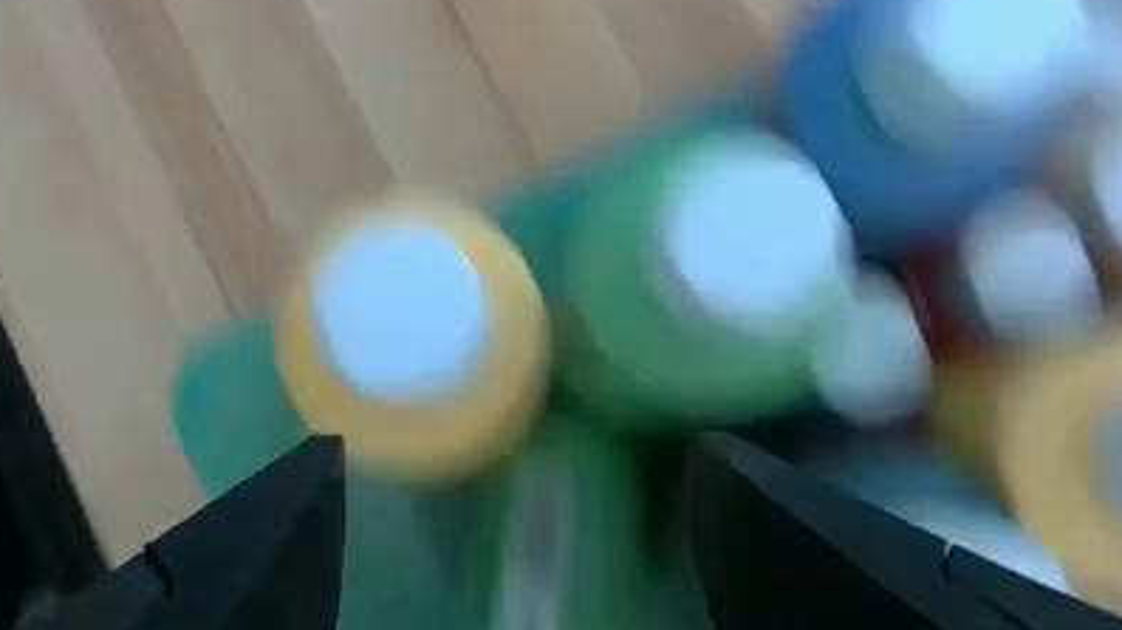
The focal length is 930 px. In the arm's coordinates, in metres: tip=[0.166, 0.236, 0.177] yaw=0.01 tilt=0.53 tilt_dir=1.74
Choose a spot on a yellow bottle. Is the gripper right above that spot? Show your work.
Yellow bottle: pixel (408, 331)
Where the gripper would land: (538, 479)
Gap right in the image ≈ -0.022 m
Gap up in the image ≈ 0.025 m
Image right, in the arm's axes = (cos(yaw), sin(yaw)) = (cos(0.01), sin(0.01)) = (1.000, 0.010)
Image up, in the arm's axes = (-sin(yaw), cos(yaw)) = (-0.010, 1.000)
Move = gap right * image right + gap up * image up = -0.022 * (1.000, 0.010) + 0.025 * (-0.010, 1.000) = (-0.022, 0.025) m
Goal = tip + move = (0.166, 0.236) + (-0.022, 0.025) = (0.144, 0.261) m
Length of the move = sqrt((-0.022)^2 + 0.025^2) = 0.033 m
Lined up (within 0.02 m)? 0.033 >= 0.02, so no
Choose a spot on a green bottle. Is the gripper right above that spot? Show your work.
Green bottle: pixel (724, 247)
Where the gripper would land: (538, 479)
Gap right in the image ≈ 0.029 m
Gap up in the image ≈ 0.036 m
Image right, in the arm's axes = (cos(yaw), sin(yaw)) = (cos(0.01), sin(0.01)) = (1.000, 0.010)
Image up, in the arm's axes = (-sin(yaw), cos(yaw)) = (-0.010, 1.000)
Move = gap right * image right + gap up * image up = 0.029 * (1.000, 0.010) + 0.036 * (-0.010, 1.000) = (0.029, 0.036) m
Goal = tip + move = (0.166, 0.236) + (0.029, 0.036) = (0.195, 0.272) m
Length of the move = sqrt(0.029^2 + 0.036^2) = 0.046 m
Lined up (within 0.02 m)? 0.046 >= 0.02, so no
